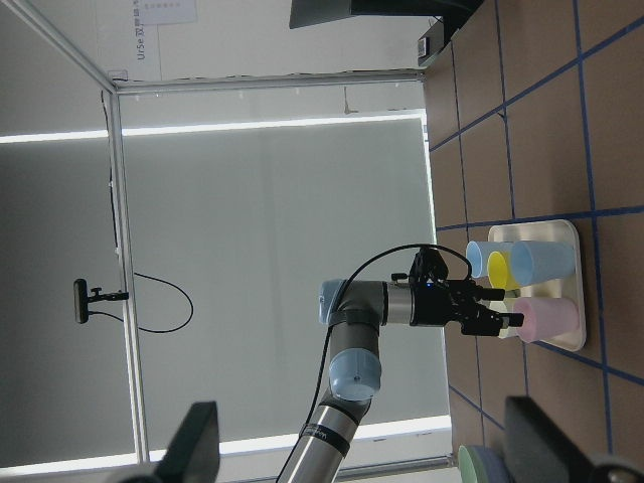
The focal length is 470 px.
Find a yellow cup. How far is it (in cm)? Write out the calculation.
Location: (499, 272)
Edge pixels: (494, 252), (506, 290)
Apparent size = sqrt((506 - 494)^2 + (290 - 252)^2) = 40 px
Physical size ≈ 7.4 cm
Distance from the camera = focal length * physical size / apparent size = 470 * 7.4 / 40 = 87.0 cm
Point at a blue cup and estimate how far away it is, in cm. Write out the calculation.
Location: (537, 262)
Edge pixels: (542, 242), (542, 281)
Apparent size = 281 - 242 = 39 px
Physical size ≈ 6.4 cm
Distance from the camera = focal length * physical size / apparent size = 470 * 6.4 / 39 = 77.1 cm
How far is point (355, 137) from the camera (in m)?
2.513
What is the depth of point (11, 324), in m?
2.331
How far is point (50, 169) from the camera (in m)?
2.350
